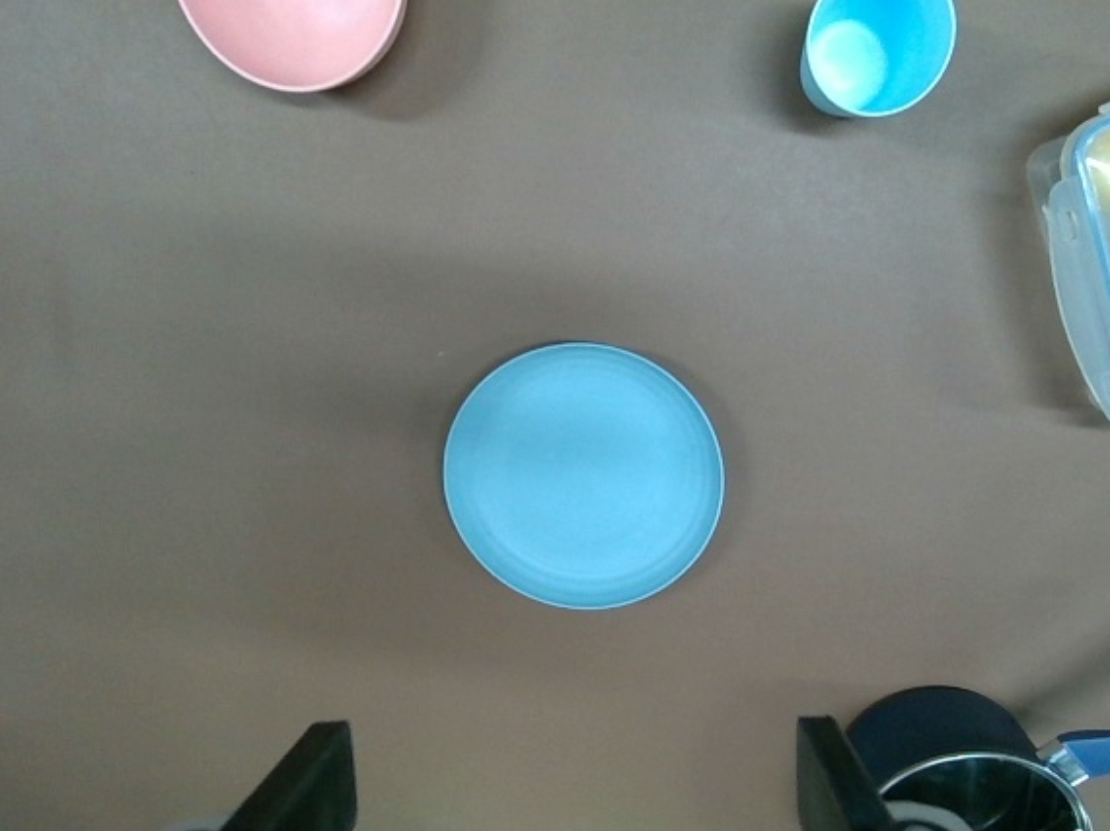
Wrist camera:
Suppose the fingers open to 100 mm. Is the blue plate at <581, 452> narrow enough to slip between them? True or false? false
When the pink plate at <293, 37> is moved to the blue plate at <581, 452>, does it go right or left in the photo? right
Relative to the photo, should the blue plate at <581, 452> be pushed down or up so it arrives at the pink plate at <293, 37>? up
